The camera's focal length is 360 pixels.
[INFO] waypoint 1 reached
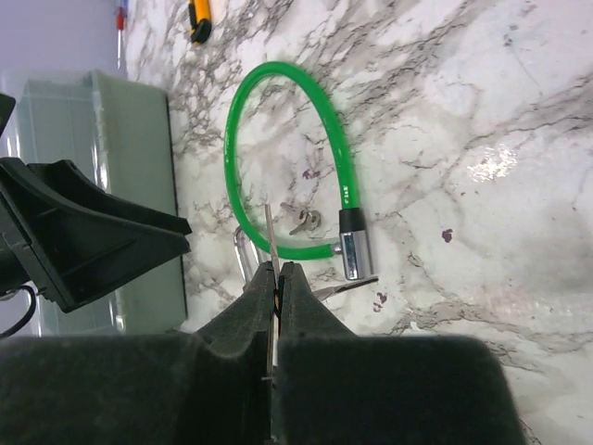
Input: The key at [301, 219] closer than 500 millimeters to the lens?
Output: yes
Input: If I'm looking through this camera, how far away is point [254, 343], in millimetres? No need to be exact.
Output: 72 millimeters
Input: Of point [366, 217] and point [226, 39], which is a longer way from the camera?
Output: point [226, 39]
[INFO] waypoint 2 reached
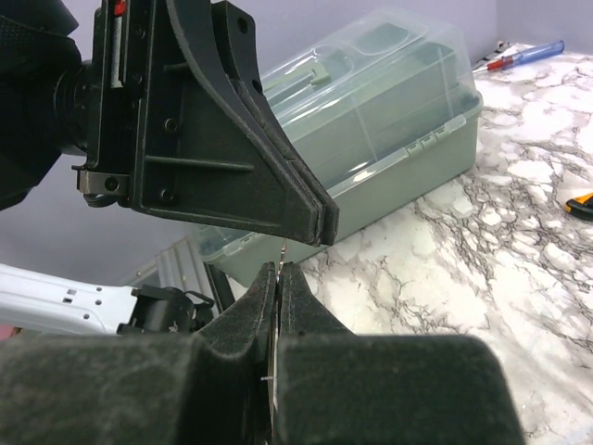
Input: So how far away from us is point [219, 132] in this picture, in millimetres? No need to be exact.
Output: 149 millimeters
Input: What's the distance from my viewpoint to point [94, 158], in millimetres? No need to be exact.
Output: 150 millimeters
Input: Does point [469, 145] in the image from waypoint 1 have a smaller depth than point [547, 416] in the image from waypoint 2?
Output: yes
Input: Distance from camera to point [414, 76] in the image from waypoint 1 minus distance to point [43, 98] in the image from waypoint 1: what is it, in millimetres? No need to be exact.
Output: -228 millimeters
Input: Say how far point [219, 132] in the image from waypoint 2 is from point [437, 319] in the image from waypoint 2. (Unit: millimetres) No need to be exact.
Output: 361 millimeters
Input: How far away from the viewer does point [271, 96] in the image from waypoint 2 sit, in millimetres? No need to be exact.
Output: 477 millimeters
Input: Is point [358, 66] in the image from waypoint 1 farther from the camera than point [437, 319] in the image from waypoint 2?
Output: no
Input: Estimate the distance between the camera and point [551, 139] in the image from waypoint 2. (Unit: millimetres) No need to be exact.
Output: 516 millimeters
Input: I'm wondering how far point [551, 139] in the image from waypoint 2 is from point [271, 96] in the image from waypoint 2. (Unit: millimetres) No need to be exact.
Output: 403 millimeters
